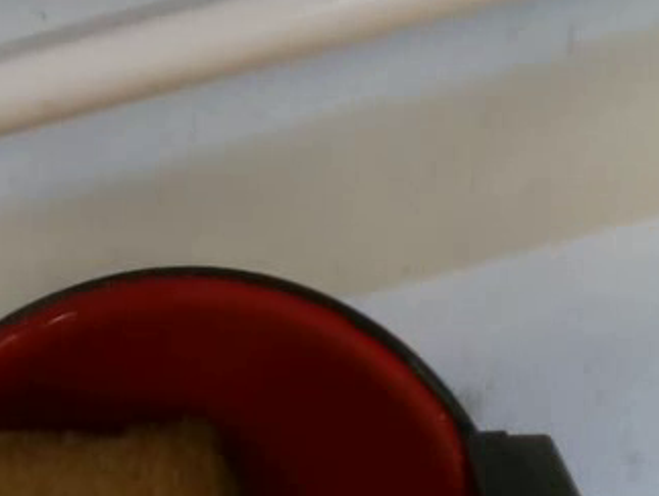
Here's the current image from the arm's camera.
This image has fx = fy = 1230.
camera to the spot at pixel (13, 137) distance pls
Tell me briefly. From where the picture was taken, the spot at pixel (13, 137) is about 39.8 centimetres away.
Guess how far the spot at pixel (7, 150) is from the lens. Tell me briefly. In this image, the depth of the spot at pixel (7, 150) is roughly 39.7 centimetres.
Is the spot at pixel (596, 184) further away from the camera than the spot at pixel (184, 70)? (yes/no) Yes.
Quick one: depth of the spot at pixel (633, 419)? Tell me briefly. The distance between the lens and the spot at pixel (633, 419) is 33.8 centimetres.
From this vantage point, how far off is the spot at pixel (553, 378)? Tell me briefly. The spot at pixel (553, 378) lies at roughly 34.5 centimetres from the camera.
